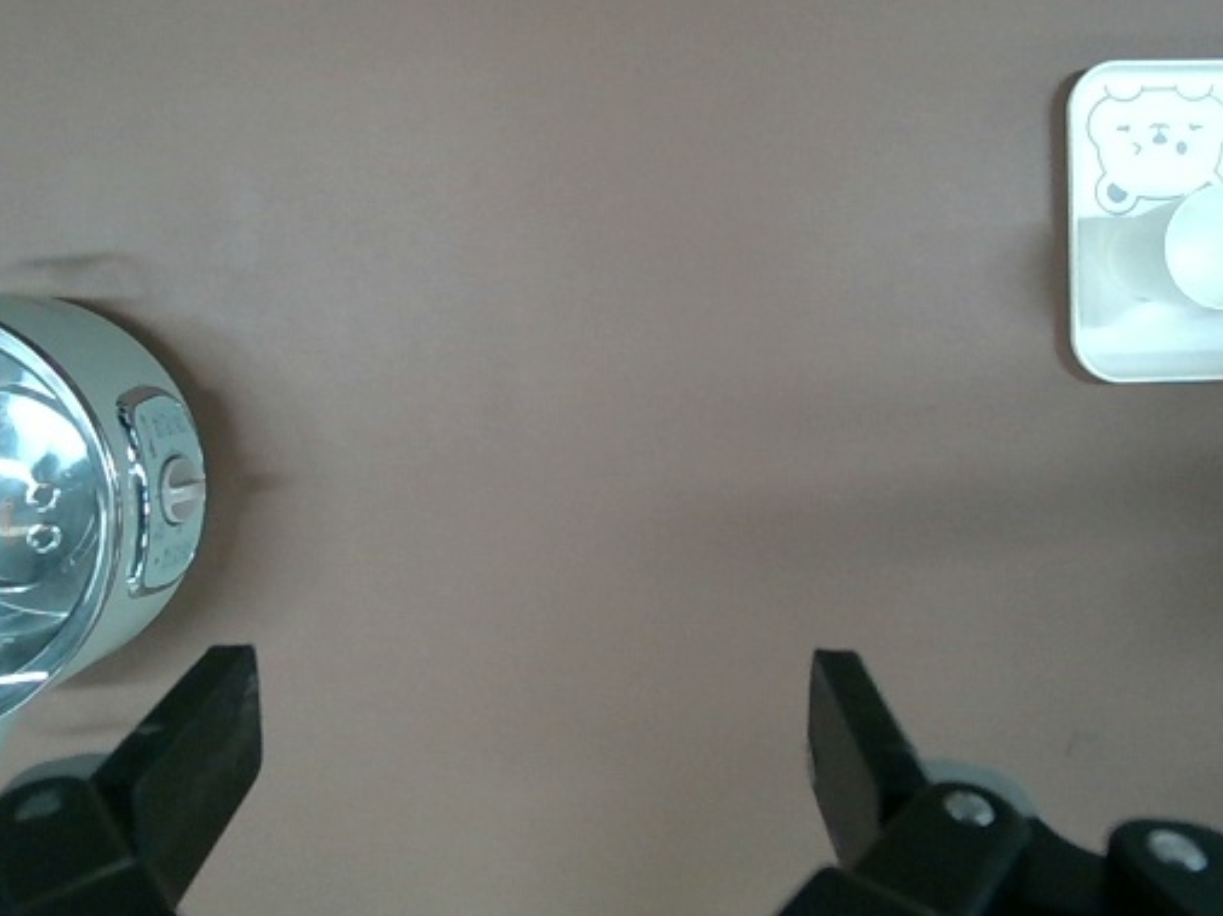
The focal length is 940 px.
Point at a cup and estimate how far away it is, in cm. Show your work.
Pixel: (1209, 250)
Opposite edges: (1192, 302), (1204, 190)
Span in pixels = √((1204 - 1192)² + (302 - 190)²) = 113 px
Physical span ≈ 7.3 cm
Depth = focal length · physical span / span in pixels = 940 · 7.3 / 113 = 60.7 cm
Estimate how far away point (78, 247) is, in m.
0.634
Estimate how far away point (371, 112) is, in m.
0.638
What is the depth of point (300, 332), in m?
0.639
